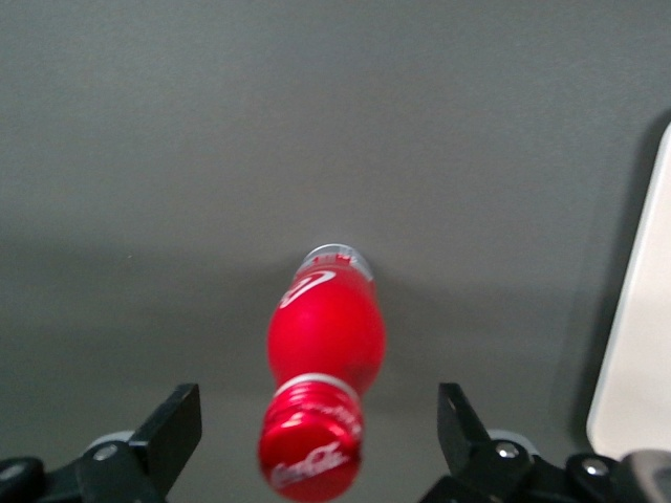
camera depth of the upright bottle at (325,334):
15.3 centimetres
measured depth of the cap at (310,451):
11.3 centimetres
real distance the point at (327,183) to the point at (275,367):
14.4 centimetres
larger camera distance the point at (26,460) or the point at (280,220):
the point at (280,220)
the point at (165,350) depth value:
28.9 centimetres
